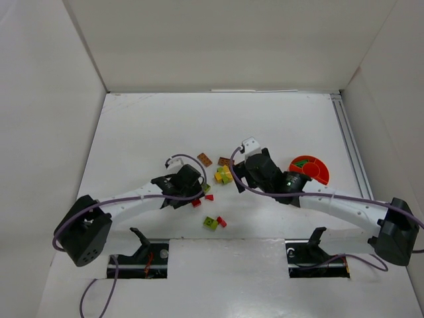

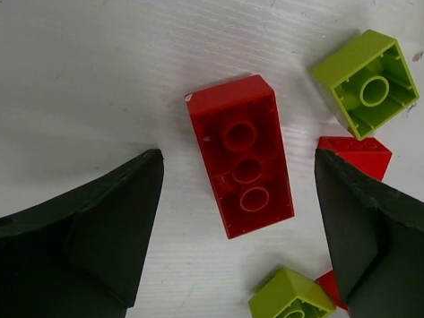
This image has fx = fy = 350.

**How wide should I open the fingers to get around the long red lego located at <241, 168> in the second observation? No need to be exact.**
about 3 cm

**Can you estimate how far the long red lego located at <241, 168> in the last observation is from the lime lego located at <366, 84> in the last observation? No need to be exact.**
about 6 cm

